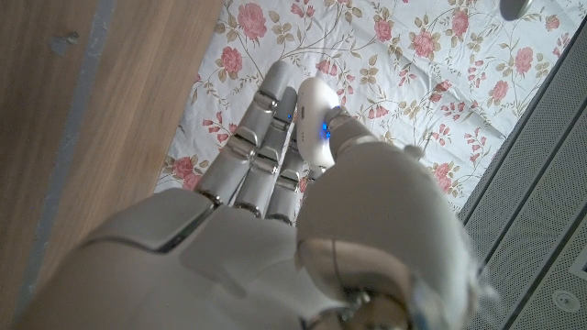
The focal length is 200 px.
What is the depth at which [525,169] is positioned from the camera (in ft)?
3.53

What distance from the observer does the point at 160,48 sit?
28.2 centimetres

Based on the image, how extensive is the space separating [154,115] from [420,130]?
25.07 inches

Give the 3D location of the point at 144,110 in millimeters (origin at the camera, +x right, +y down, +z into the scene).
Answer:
(-230, -86, 307)

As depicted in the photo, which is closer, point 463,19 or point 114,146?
point 114,146

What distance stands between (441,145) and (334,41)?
0.42 meters

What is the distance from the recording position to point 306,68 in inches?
19.22

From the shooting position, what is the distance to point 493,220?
1.13 metres

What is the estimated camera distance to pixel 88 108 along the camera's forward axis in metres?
0.21

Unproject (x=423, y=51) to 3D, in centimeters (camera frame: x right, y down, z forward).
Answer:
(31.7, -28.1, 51.5)

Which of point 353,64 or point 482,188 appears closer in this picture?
point 353,64

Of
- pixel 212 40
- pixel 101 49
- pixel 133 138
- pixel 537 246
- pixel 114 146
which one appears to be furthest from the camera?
pixel 537 246

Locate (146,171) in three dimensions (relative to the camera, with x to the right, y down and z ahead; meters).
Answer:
(-0.291, 0.000, 0.392)

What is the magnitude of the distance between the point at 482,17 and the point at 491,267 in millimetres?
1157

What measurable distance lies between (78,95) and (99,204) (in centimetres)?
16.9

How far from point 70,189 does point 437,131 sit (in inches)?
30.14

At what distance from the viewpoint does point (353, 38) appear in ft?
1.59

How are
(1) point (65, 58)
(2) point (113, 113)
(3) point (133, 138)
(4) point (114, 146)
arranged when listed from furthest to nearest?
1. (3) point (133, 138)
2. (4) point (114, 146)
3. (2) point (113, 113)
4. (1) point (65, 58)

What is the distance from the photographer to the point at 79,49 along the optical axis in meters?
0.18

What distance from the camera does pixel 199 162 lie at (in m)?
0.50

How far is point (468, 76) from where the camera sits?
1.812ft

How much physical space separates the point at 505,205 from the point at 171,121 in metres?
1.57

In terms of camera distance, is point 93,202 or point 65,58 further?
point 93,202
